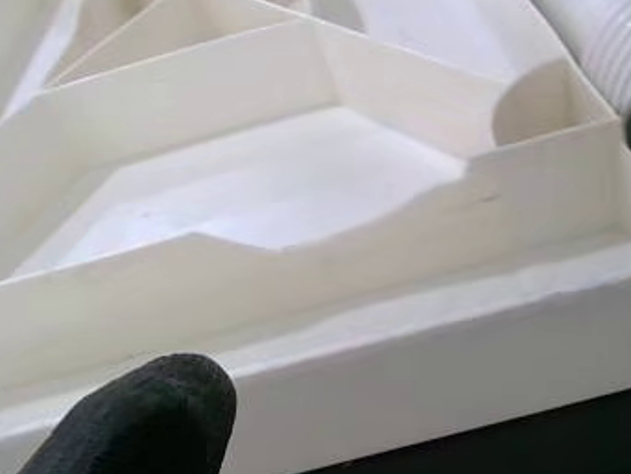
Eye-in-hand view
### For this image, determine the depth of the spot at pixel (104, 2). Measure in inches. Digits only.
14.8

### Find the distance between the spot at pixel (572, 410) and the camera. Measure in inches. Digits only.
6.2

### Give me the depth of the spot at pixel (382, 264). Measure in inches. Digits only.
7.2

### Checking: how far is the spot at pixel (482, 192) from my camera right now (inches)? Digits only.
6.9

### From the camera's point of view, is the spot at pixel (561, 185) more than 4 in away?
yes

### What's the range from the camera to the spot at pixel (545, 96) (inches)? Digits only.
8.1

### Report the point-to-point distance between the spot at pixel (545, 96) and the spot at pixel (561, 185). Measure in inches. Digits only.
1.6

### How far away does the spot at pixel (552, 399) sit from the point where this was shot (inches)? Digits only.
6.1

